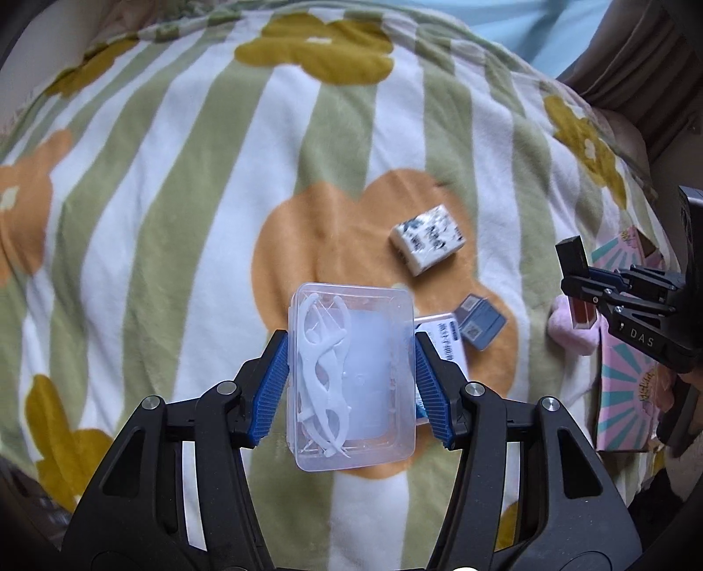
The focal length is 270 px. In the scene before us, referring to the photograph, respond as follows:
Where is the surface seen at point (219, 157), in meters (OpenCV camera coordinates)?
(-0.137, -0.116, 0.240)

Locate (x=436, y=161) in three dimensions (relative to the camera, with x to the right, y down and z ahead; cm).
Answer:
(9.9, -12.6, 28.7)

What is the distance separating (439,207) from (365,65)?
0.236 m

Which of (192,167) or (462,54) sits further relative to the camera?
(462,54)

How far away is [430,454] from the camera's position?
0.189 meters

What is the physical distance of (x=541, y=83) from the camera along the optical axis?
381 mm

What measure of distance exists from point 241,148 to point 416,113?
21.7cm

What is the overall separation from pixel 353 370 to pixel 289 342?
2.8 cm

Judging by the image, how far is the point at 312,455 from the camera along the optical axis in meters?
0.086

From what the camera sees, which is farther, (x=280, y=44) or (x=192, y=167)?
(x=280, y=44)

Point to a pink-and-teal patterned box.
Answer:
(628,386)

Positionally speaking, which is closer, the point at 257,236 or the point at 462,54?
the point at 257,236

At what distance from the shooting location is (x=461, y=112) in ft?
1.006

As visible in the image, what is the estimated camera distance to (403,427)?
0.102 meters

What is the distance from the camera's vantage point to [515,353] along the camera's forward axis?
0.237 m

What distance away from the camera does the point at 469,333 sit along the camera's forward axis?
21.4 centimetres

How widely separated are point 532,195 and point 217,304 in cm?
40.0

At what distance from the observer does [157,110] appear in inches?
9.31
